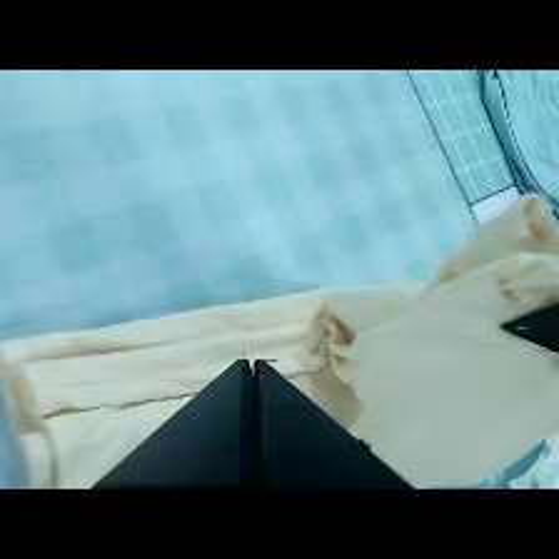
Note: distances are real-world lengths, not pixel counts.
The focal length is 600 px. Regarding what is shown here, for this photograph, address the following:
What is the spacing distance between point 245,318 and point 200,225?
0.306ft

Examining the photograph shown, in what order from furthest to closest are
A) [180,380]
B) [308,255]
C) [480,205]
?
[480,205] → [308,255] → [180,380]

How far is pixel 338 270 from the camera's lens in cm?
62.9

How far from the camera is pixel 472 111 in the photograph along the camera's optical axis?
832 millimetres

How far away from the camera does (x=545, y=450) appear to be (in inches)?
28.50

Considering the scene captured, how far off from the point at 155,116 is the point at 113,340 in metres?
0.21

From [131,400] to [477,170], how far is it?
58.1cm

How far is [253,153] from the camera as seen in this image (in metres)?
0.59

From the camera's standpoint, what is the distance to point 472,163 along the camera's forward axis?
80.4 cm

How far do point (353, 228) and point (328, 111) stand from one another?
13.6cm

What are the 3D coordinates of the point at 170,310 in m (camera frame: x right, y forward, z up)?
(-0.076, 0.507, -0.018)

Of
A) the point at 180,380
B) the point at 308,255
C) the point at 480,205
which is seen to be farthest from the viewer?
the point at 480,205

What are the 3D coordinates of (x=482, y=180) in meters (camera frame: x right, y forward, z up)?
(0.300, 0.808, 0.146)

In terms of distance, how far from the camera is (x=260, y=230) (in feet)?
1.90

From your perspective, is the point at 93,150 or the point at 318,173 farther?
the point at 318,173

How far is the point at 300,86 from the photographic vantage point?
0.65 metres

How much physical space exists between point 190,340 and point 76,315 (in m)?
0.09

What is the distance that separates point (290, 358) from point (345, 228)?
0.18m

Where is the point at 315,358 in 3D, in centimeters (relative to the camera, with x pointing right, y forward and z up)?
(5.0, 54.5, -6.3)

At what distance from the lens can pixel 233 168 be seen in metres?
0.57

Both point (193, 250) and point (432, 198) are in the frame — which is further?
point (432, 198)

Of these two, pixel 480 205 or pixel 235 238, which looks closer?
pixel 235 238

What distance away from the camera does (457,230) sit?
30.09 inches
